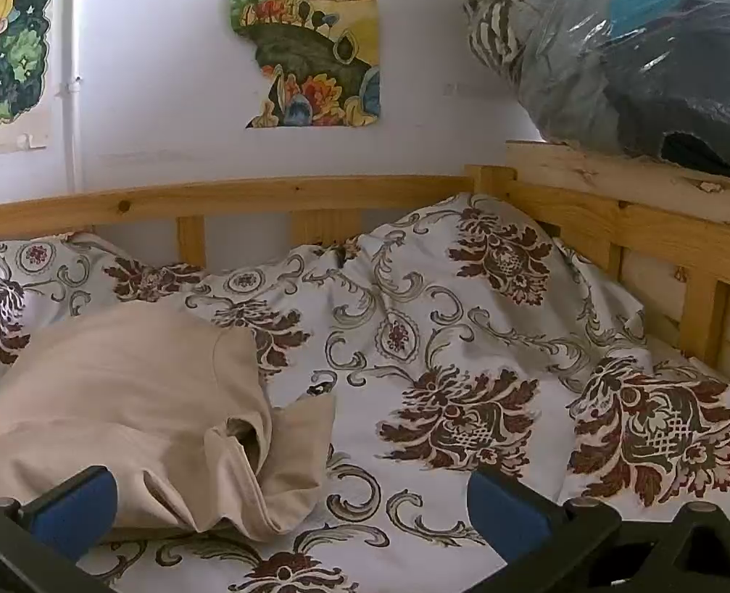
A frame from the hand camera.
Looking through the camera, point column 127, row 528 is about 32.0 cm away.
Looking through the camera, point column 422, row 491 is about 40.5 cm away.
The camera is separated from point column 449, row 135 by 98.2 cm.
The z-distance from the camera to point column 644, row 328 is 61.5 cm.
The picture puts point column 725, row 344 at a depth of 49.5 cm.
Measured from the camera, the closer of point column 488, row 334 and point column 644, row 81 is point column 644, row 81.
